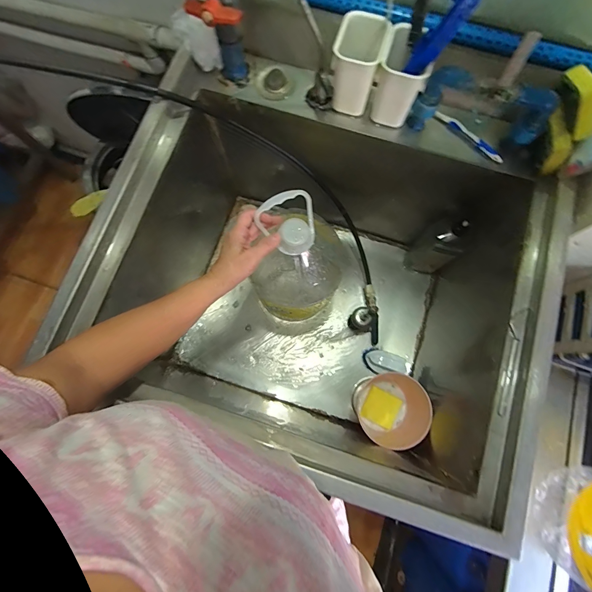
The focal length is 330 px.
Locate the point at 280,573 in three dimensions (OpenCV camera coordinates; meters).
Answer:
(-0.010, 0.185, 0.221)

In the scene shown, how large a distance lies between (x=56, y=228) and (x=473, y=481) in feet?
6.274

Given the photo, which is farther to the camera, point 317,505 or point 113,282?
point 113,282

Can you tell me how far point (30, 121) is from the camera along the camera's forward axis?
4.244ft

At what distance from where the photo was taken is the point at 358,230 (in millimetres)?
954

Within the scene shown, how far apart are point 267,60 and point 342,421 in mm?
826

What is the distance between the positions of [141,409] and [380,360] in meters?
0.633

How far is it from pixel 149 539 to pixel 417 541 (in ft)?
4.380

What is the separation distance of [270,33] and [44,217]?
59.75 inches

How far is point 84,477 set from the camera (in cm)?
22.0

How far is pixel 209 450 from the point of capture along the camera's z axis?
0.292m

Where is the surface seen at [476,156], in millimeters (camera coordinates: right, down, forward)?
(319, -247, 586)

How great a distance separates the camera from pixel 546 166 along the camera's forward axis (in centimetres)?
53.2

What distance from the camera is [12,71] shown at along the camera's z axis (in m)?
1.130

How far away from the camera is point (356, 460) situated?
0.483 m

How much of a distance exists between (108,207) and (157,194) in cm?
8.8

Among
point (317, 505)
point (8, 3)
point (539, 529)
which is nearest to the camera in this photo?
point (317, 505)

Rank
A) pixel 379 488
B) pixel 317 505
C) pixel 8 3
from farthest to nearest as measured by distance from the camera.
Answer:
1. pixel 8 3
2. pixel 379 488
3. pixel 317 505

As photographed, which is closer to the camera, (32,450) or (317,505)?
(32,450)

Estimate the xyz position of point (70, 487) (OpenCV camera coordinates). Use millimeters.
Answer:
(-141, 120, 208)

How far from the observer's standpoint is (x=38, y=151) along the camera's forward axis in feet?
4.732

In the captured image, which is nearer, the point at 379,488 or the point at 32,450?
the point at 32,450

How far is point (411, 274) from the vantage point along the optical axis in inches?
37.49
